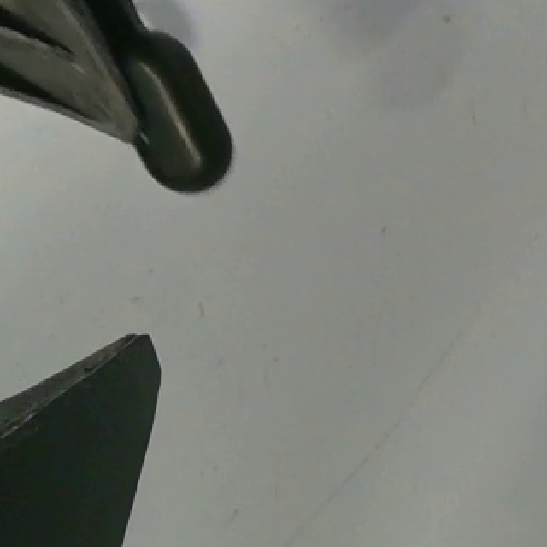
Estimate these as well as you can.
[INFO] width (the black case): 3.0 cm
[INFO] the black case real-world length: 5.9 cm
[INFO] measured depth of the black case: 28.4 cm
